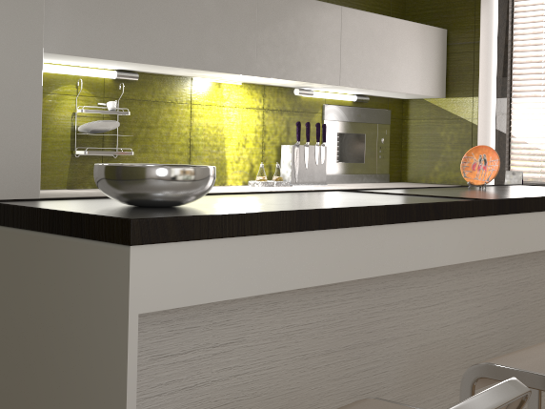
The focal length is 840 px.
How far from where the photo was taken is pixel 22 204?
213cm

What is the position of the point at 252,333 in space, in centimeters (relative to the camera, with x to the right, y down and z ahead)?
(-5, 34, 230)

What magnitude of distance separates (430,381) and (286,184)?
70.0 inches

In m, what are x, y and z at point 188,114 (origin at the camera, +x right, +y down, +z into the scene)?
(-0.42, -0.45, 4.19)

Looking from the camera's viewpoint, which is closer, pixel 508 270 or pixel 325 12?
pixel 508 270

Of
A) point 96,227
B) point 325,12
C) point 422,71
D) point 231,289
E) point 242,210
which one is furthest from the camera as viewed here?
point 422,71

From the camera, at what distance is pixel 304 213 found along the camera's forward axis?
6.90 ft

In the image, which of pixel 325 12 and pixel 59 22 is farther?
pixel 325 12

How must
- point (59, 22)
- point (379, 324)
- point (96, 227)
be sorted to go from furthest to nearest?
1. point (59, 22)
2. point (379, 324)
3. point (96, 227)

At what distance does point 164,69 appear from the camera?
12.4 feet

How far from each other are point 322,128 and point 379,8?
3.10 ft

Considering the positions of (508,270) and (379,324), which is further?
(508,270)

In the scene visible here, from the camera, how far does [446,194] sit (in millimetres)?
3181

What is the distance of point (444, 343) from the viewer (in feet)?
9.87

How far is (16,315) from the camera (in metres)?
2.04

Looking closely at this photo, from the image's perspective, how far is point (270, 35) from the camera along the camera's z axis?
410 cm

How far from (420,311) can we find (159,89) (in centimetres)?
181

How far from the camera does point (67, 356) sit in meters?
1.89

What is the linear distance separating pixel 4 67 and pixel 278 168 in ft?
6.13

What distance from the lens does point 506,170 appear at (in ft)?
17.1

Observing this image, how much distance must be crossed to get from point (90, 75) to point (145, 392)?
2030 millimetres

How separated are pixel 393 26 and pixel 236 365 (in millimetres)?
3059

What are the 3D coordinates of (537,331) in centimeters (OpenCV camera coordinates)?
(110, 52, 354)
